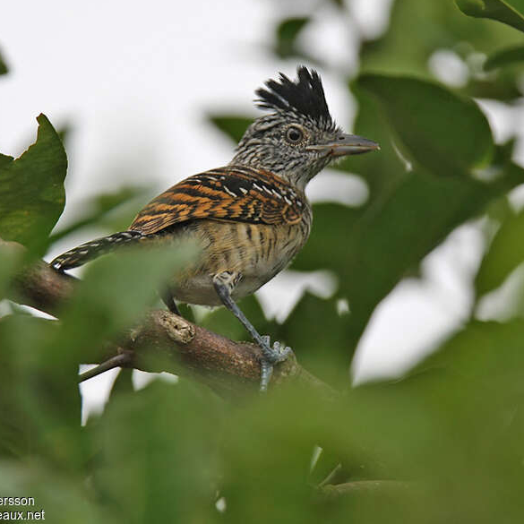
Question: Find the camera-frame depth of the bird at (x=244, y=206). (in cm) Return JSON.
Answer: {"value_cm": 60.9}

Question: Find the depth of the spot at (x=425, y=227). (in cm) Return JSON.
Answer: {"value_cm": 49.8}

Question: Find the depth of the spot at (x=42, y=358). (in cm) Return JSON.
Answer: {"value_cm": 30.3}

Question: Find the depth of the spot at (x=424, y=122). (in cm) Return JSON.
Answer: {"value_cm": 48.1}

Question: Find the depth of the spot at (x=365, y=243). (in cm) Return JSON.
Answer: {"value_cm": 49.0}

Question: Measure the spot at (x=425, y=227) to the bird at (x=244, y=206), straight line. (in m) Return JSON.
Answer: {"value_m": 0.132}

